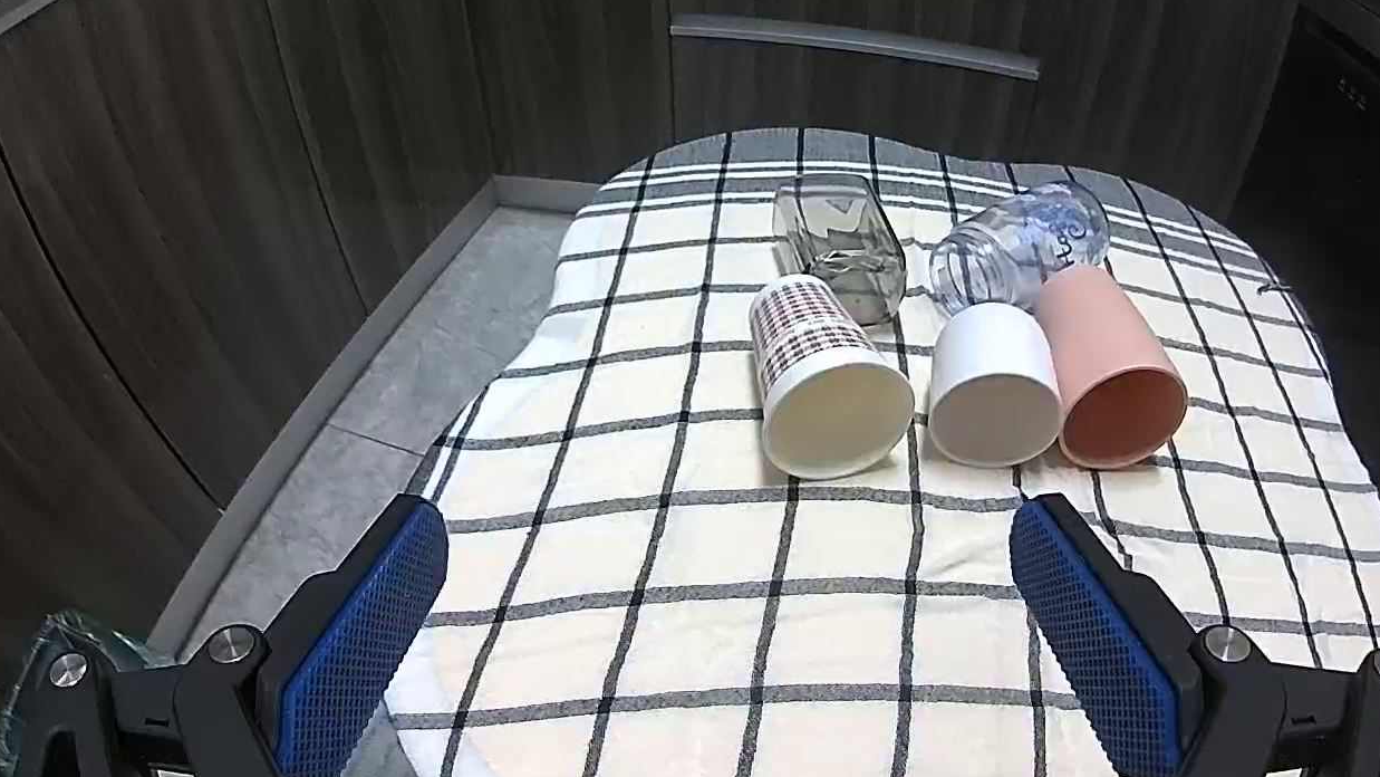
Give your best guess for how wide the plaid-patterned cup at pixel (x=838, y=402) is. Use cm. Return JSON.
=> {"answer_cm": 6.4}
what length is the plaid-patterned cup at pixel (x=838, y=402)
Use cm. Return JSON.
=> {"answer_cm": 10.0}
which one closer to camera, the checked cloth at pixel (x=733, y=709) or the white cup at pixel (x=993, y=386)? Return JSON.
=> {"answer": "checked cloth"}
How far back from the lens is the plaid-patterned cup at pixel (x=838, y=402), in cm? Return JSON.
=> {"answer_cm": 30.4}
